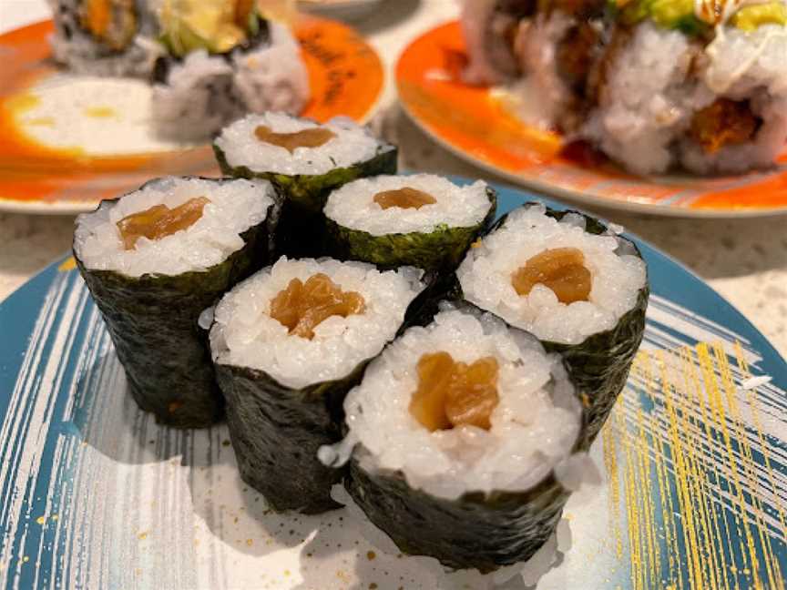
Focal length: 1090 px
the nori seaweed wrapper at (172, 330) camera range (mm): 151
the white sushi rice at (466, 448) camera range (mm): 124
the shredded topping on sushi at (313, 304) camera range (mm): 140
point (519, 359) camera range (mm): 131
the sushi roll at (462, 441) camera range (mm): 124
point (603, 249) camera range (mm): 149
